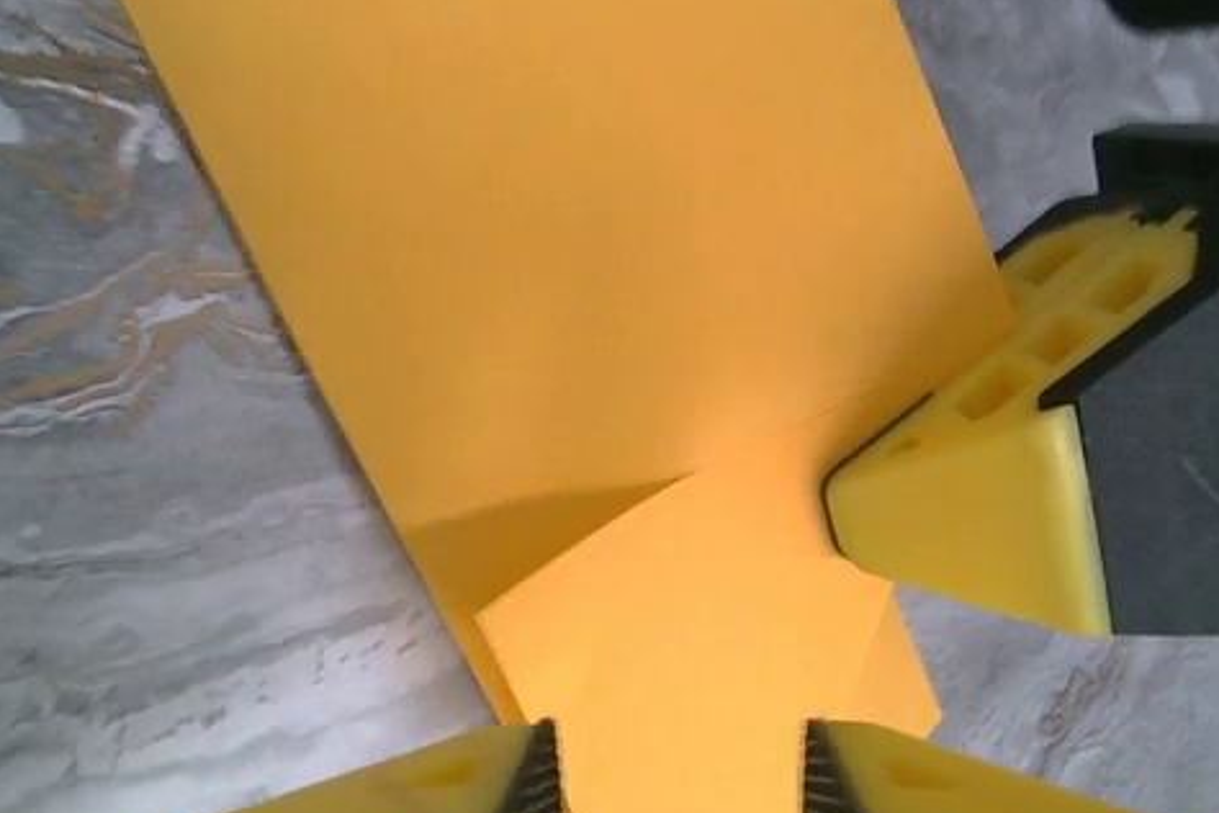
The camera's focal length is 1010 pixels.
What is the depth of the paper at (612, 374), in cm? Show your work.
Physical size ≈ 9.4 cm
Edge pixels: (378, 492), (967, 197)
Size in pixels = √((967 − 378)² + (492 − 197)²) = 659 px
Depth = focal length × physical size / size in pixels = 1010 × 9.4 / 659 = 14.4 cm
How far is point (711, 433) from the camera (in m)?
0.145
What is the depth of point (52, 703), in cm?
11.9
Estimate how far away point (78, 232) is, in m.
0.126
